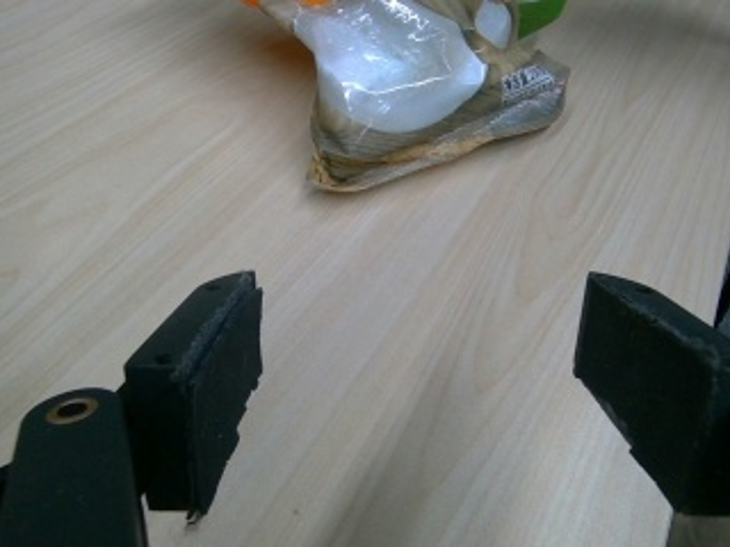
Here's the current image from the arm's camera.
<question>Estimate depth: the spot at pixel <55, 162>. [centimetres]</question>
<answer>about 22.4cm</answer>
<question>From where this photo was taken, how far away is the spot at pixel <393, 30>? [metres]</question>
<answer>about 0.218m</answer>
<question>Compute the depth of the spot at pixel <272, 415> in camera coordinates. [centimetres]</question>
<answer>about 16.3cm</answer>
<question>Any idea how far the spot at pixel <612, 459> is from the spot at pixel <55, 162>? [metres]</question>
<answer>about 0.254m</answer>
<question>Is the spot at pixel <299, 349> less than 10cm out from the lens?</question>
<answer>nope</answer>
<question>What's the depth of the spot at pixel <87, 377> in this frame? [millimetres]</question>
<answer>about 167mm</answer>
